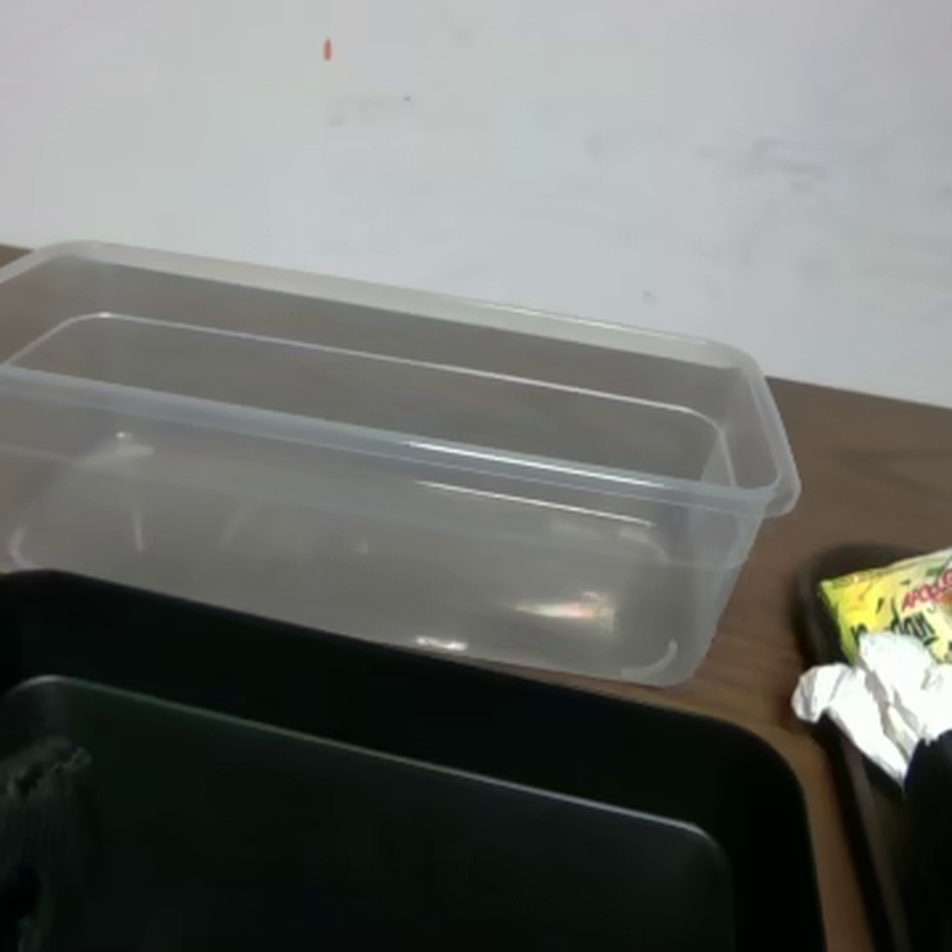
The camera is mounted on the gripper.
lateral correction for the tub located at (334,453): left
fingertips to the tub along approach axis (cm): 20.6
